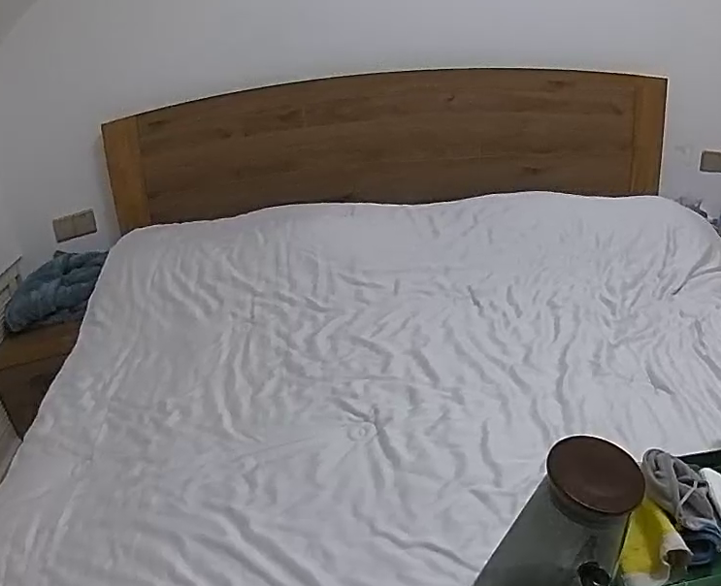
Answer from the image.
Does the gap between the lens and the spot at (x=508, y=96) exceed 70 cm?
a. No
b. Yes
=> b
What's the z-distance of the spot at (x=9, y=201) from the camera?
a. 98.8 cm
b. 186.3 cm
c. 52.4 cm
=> b
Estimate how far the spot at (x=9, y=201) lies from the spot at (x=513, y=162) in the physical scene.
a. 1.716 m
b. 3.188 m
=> a
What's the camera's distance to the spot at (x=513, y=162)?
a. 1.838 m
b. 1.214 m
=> a
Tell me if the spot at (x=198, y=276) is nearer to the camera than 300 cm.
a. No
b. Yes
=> b
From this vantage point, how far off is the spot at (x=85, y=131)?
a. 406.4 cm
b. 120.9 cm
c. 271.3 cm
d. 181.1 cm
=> d
